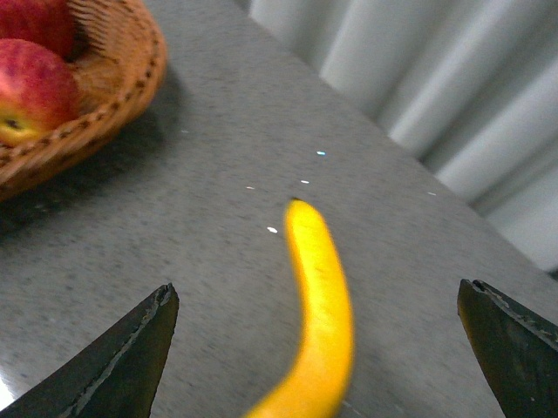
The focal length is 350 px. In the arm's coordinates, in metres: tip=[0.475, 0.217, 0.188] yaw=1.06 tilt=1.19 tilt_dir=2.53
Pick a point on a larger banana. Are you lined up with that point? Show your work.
Larger banana: pixel (310, 392)
Going straight down, the gripper lands at: (228, 391)
Error right in the image ≈ 0.045 m
Error up in the image ≈ -0.003 m
Image right, in the arm's axes = (cos(yaw), sin(yaw)) = (cos(1.06), sin(1.06)) = (0.489, 0.872)
Image up, in the arm's axes = (-sin(yaw), cos(yaw)) = (-0.872, 0.489)
Move = error right × image right + error up × image up = 0.045 × (0.489, 0.872) + (-0.003) × (-0.872, 0.489) = (0.025, 0.038) m
New position = tip + move = (0.475, 0.217) + (0.025, 0.038) = (0.500, 0.255) m
Distance to move = √(0.025² + 0.038²) = 0.045 m
Lined up (within 0.02 m)? 0.045 ≥ 0.02, so no
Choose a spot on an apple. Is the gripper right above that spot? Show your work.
Apple: pixel (39, 91)
Going straight down, the gripper lands at: (228, 391)
Error right in the image ≈ -0.149 m
Error up in the image ≈ 0.151 m
Image right, in the arm's axes = (cos(yaw), sin(yaw)) = (cos(1.06), sin(1.06)) = (0.489, 0.872)
Image up, in the arm's axes = (-sin(yaw), cos(yaw)) = (-0.872, 0.489)
Move = error right × image right + error up × image up = -0.149 × (0.489, 0.872) + 0.151 × (-0.872, 0.489) = (-0.205, -0.056) m
New position = tip + move = (0.475, 0.217) + (-0.205, -0.056) = (0.270, 0.161) m
Distance to move = √((-0.205)² + (-0.056)²) = 0.213 m
Lined up (within 0.02 m)? 0.213 ≥ 0.02, so no
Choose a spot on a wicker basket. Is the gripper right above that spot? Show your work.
Wicker basket: pixel (119, 65)
Going straight down, the gripper lands at: (228, 391)
Error right in the image ≈ -0.136 m
Error up in the image ≈ 0.261 m
Image right, in the arm's axes = (cos(yaw), sin(yaw)) = (cos(1.06), sin(1.06)) = (0.489, 0.872)
Image up, in the arm's axes = (-sin(yaw), cos(yaw)) = (-0.872, 0.489)
Move = error right × image right + error up × image up = -0.136 × (0.489, 0.872) + 0.261 × (-0.872, 0.489) = (-0.294, 0.009) m
New position = tip + move = (0.475, 0.217) + (-0.294, 0.009) = (0.181, 0.226) m
Distance to move = √((-0.294)² + 0.009²) = 0.294 m
Lined up (within 0.02 m)? 0.294 ≥ 0.02, so no
